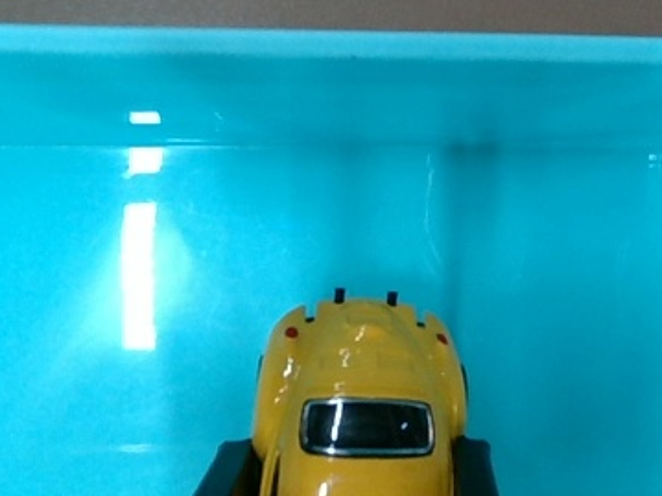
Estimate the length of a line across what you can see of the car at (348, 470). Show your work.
Physical size ~ 3.9 cm
Edge pixels: (262, 464), (454, 478)
Size in pixels = sqrt((454 - 262)**2 + (478 - 464)**2) = 193 px
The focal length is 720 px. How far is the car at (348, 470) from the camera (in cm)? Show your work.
Depth = focal length * physical size / size in pixels = 720 * 3.9 / 193 = 14.5 cm
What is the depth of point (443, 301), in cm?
21.3
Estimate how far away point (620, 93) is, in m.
0.142
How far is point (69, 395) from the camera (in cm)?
20.2
